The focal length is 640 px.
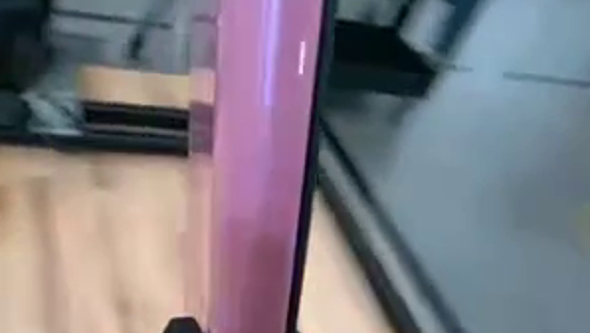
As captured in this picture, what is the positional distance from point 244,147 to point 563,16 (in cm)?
560.3

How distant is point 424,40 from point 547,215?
99.0cm

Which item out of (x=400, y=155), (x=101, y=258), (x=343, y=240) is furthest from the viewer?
(x=400, y=155)

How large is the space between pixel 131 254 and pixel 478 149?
2.655 m

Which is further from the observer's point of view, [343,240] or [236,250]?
[343,240]

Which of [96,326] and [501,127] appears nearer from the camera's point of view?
[96,326]

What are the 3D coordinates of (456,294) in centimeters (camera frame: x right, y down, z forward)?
(50.9, 41.7, 217.2)

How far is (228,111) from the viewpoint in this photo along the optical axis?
65 millimetres

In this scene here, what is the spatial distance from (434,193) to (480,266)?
38.9 centimetres

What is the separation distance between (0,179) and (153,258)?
0.579 feet

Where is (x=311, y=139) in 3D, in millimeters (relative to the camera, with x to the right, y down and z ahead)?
(1, -3, 66)

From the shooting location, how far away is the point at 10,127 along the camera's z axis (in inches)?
25.56

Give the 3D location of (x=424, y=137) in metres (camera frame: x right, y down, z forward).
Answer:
(0.543, -0.115, 2.982)

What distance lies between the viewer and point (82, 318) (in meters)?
0.511

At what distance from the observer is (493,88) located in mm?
3713

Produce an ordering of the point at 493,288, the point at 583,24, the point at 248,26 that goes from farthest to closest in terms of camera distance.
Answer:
1. the point at 583,24
2. the point at 493,288
3. the point at 248,26

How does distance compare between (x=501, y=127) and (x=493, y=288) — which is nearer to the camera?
(x=493, y=288)

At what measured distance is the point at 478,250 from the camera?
7.942 ft

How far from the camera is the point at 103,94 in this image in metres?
0.780

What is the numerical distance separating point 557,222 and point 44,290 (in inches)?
101.93

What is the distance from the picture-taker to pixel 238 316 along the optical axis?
71 mm

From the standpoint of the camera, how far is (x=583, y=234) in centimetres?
277.4

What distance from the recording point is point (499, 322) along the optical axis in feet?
7.029
